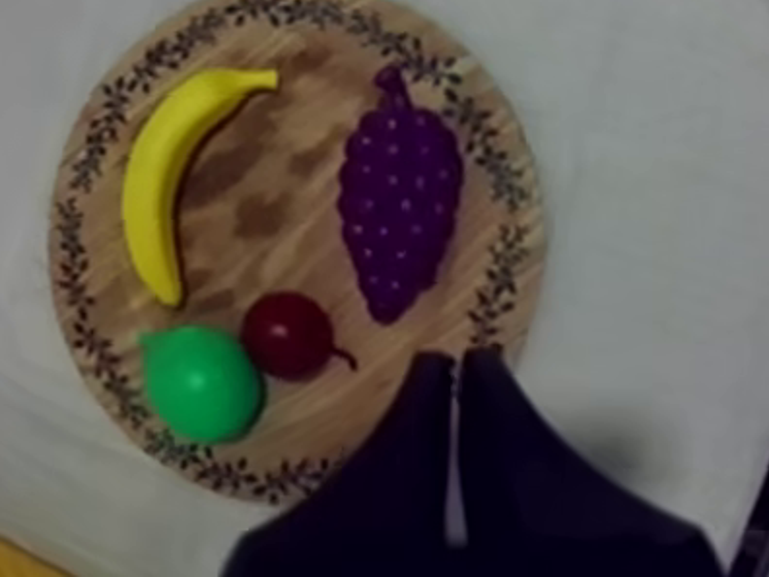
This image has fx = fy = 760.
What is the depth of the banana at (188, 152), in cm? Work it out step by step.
Actual span ≈ 13.4 cm
Opposite edges: (135, 269), (225, 71)
Span in pixels = √((225 − 135)² + (269 − 71)²) = 217 px
Distance from the camera = focal length × actual span ÷ span in pixels = 760 × 13.4 ÷ 217 = 46.9 cm
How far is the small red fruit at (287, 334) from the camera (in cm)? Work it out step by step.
Actual span ≈ 5.3 cm
Opposite edges: (264, 295), (312, 375)
Span in pixels = √((312 − 264)² + (375 − 295)²) = 93 px
Distance from the camera = focal length × actual span ÷ span in pixels = 760 × 5.3 ÷ 93 = 43.3 cm
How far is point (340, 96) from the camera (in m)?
0.459
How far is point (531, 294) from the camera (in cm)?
42.1
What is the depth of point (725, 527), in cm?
40.5
